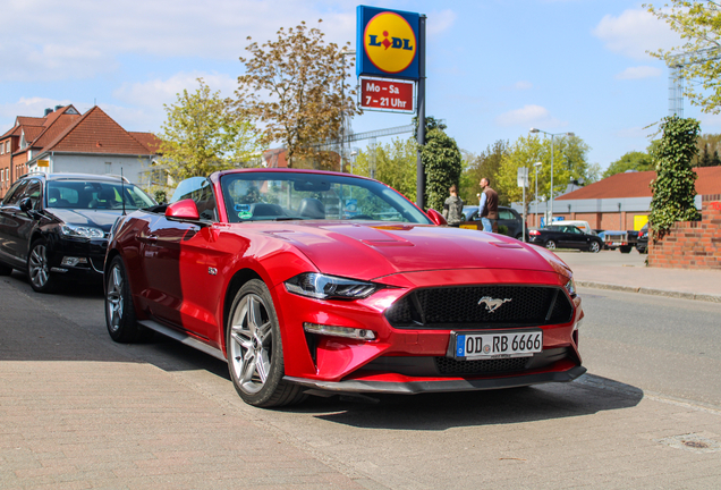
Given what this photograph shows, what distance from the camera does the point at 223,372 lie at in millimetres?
5234

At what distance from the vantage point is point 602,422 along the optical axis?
409cm

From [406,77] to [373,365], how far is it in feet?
60.4

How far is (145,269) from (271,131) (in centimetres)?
2605

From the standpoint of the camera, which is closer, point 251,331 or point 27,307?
point 251,331

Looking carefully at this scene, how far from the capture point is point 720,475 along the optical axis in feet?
10.6

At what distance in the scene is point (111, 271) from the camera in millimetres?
6719

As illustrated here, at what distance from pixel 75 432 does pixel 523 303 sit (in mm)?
2417

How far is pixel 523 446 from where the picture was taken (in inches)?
142

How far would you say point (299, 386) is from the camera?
158 inches

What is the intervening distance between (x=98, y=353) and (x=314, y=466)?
320cm

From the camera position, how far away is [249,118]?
32500 mm

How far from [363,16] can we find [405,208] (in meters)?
16.8

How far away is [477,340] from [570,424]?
79 cm

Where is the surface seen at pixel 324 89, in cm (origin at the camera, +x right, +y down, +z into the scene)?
(-156, -681, 3170)

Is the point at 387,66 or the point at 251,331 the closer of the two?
the point at 251,331

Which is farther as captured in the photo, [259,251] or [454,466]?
[259,251]

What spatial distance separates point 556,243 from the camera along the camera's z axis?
37.7 m

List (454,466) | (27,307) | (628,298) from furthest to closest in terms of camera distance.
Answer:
(628,298) → (27,307) → (454,466)

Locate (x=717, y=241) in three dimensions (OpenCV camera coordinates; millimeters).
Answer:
(8327, -93, 16953)

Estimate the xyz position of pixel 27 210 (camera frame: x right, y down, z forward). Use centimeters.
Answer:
(-487, -51, 1062)

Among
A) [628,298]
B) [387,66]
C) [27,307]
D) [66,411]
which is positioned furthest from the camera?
[387,66]

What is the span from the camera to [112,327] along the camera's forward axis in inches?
257
